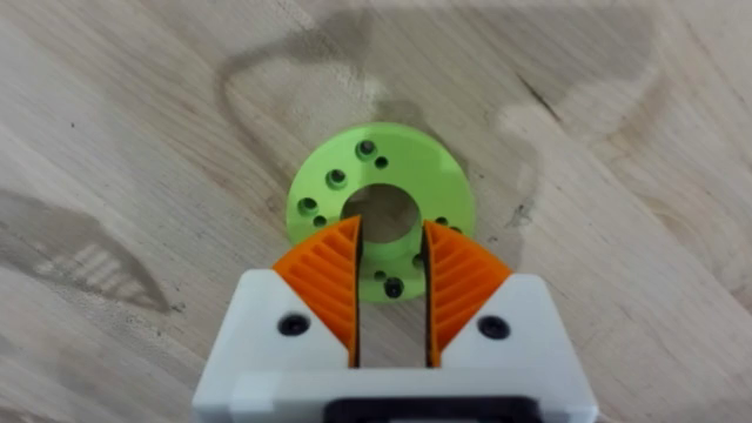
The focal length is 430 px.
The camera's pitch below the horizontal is 70 deg.
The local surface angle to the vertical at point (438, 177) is 87 deg.
